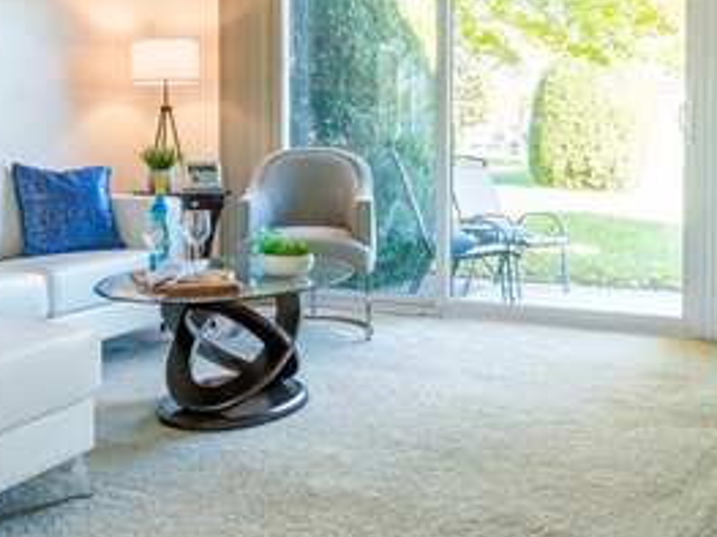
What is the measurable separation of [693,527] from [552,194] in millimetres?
2832

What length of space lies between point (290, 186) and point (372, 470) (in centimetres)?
241

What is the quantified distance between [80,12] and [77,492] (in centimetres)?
328

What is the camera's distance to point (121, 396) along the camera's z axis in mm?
3329

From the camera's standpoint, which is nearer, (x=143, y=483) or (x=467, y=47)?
(x=143, y=483)

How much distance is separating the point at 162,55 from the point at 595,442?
3111mm

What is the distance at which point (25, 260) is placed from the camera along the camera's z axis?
3.68 m

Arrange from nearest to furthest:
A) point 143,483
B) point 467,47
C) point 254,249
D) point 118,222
1. point 143,483
2. point 254,249
3. point 118,222
4. point 467,47

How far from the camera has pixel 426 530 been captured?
7.71ft

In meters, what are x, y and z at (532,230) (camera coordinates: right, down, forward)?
(0.89, -0.22, 5.18)

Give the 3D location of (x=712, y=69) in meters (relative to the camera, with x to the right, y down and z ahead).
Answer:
(1.59, -0.93, 4.58)

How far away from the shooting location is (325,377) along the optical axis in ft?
12.2

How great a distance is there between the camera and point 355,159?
4.80 m

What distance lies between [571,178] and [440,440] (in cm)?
238

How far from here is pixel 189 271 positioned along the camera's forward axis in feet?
10.5

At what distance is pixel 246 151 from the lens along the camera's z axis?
17.6 ft

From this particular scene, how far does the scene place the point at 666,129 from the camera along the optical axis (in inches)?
188

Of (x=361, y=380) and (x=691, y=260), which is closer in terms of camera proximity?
(x=361, y=380)

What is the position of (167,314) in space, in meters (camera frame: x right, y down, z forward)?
(-0.68, 0.16, 3.30)

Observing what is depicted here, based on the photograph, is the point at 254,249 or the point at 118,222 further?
the point at 118,222

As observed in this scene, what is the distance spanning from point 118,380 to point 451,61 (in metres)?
2.57

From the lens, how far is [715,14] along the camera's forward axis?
179 inches

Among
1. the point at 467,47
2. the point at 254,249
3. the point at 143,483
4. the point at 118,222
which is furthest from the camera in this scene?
the point at 467,47
